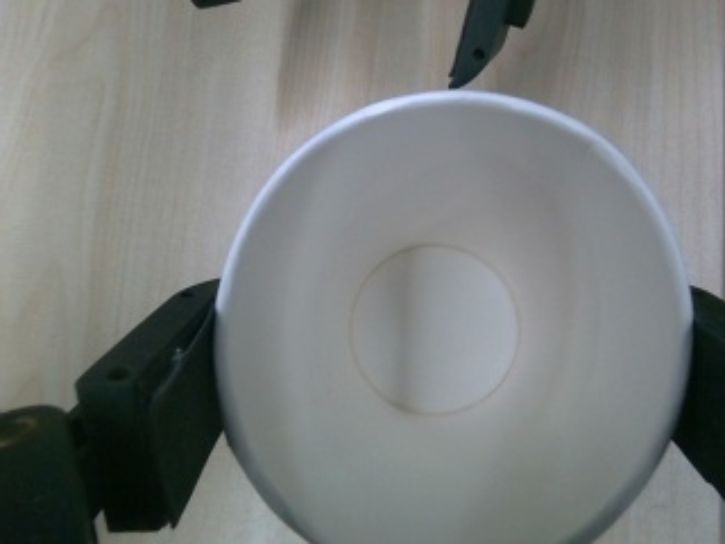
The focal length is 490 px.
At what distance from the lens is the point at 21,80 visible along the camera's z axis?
19.9 cm

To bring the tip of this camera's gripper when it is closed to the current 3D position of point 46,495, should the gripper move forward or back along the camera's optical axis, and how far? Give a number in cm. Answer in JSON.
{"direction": "back", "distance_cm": 5.9}

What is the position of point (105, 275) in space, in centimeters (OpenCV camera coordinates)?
(-9.4, 0.1, 18.4)

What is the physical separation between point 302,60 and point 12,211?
124 mm

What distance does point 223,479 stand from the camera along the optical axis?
0.17 m

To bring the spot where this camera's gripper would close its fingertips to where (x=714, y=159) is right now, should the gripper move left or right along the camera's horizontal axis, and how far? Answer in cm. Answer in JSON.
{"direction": "right", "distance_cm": 10.8}

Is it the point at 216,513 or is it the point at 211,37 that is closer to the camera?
the point at 216,513

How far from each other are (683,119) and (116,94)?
0.21 metres

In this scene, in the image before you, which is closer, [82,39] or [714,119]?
[714,119]

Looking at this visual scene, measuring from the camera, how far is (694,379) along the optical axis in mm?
75

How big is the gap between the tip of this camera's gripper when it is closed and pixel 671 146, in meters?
0.12

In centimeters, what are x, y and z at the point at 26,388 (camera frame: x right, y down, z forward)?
(-12.0, 4.2, 18.1)

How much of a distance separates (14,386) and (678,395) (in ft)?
0.68

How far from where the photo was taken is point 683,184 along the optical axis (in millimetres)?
165

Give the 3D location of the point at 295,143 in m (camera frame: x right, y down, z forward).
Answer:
(-0.024, -0.047, 0.183)

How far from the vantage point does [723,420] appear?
6.9cm

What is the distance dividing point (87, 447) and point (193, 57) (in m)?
0.17

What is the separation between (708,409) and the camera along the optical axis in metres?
0.07

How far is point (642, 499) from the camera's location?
15.4 centimetres

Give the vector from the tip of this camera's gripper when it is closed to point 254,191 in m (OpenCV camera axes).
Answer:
(-0.055, -0.037, 0.069)

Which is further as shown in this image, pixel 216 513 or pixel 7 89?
pixel 7 89

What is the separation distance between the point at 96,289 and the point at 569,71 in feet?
0.62

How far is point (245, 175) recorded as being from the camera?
7.23 inches

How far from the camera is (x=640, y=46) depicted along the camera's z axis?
17.5 cm
